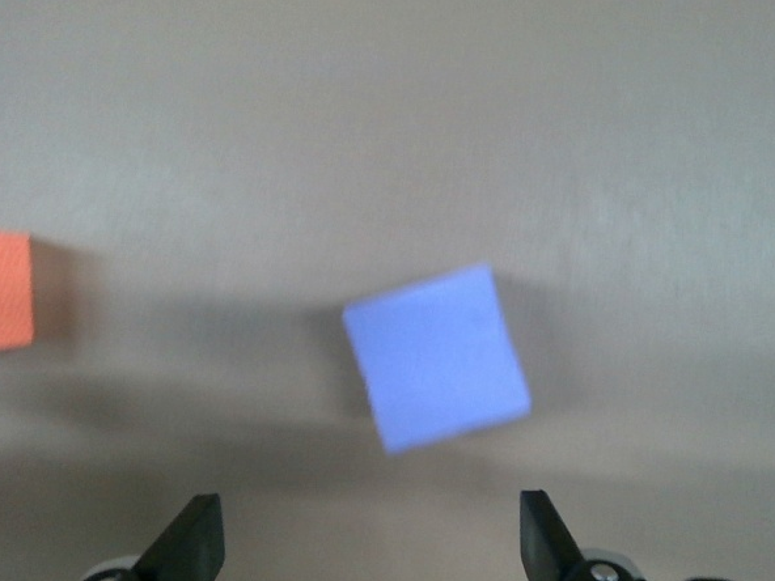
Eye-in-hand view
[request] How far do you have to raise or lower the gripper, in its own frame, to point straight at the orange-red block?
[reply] up 6.1 centimetres
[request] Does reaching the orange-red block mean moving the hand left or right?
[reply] left
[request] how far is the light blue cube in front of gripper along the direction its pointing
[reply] around 2.5 centimetres
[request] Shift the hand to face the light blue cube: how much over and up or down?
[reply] right 2.2 centimetres, then up 4.1 centimetres
